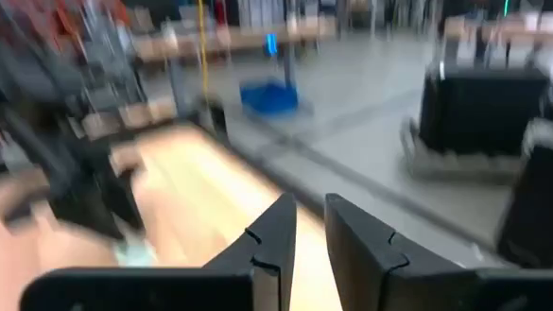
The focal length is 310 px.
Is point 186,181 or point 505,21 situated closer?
point 186,181

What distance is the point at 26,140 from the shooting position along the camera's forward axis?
1.039 ft

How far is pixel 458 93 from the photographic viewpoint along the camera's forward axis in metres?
1.682

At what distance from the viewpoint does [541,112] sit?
5.497ft

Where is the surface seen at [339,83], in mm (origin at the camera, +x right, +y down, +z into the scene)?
(771, -875, 3713)

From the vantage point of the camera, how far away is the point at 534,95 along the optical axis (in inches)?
62.43

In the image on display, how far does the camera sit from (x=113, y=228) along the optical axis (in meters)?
0.353

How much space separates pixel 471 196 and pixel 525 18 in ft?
5.360

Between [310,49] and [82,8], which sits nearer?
[82,8]

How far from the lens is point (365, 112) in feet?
9.517

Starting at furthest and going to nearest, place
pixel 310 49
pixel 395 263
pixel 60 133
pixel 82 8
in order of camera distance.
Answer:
pixel 310 49 → pixel 82 8 → pixel 60 133 → pixel 395 263

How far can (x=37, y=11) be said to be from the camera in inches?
65.51

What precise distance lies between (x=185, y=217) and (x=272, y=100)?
8.161ft

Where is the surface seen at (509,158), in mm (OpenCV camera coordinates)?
(1385, 17, 1799)

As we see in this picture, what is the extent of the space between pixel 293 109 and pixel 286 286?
2.948 m

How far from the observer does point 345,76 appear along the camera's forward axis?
399.8 centimetres

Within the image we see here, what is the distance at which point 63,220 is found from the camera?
1.118ft

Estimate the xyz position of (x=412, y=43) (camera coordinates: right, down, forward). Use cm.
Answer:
(245.4, -201.1, 545.4)

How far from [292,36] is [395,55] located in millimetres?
2893

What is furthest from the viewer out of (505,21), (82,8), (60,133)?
(505,21)

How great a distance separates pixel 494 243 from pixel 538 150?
1.682 ft

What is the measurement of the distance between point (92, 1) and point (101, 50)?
277 mm
